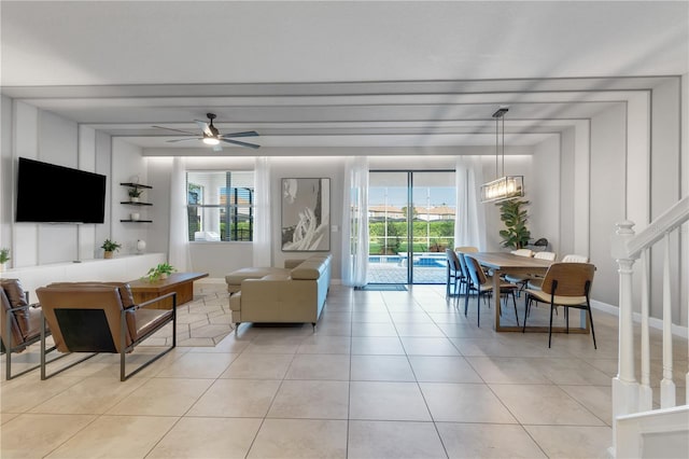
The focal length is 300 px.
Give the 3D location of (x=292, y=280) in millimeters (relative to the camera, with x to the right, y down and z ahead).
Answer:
(-613, 600, 3564)

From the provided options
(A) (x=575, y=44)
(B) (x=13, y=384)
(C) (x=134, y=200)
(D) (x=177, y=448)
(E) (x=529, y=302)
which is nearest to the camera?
(D) (x=177, y=448)

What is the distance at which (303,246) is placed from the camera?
673 centimetres

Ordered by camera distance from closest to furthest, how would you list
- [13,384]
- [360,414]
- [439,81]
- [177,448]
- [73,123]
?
[177,448]
[360,414]
[13,384]
[439,81]
[73,123]

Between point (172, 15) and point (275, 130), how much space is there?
2880 millimetres

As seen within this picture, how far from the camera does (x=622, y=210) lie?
420 cm

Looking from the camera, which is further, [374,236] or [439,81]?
[374,236]

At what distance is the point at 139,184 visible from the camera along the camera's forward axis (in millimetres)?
6434

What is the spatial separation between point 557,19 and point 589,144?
124 inches

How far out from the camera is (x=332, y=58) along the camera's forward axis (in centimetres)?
318

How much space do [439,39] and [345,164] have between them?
3916mm

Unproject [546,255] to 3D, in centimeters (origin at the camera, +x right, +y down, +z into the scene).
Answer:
(308, 40, 464)

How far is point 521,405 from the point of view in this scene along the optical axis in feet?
6.82

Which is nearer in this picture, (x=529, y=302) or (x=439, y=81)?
(x=439, y=81)

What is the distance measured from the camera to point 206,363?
2727 mm

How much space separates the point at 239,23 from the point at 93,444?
3174 millimetres

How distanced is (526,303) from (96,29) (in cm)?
544

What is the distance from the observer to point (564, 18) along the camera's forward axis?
8.30 feet

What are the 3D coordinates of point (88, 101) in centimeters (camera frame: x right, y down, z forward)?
(-356, -178, 423)

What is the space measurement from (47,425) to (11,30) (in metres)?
3.33

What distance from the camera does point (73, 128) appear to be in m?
5.09

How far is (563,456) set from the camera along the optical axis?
1.61 meters

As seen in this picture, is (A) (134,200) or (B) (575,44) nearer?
(B) (575,44)
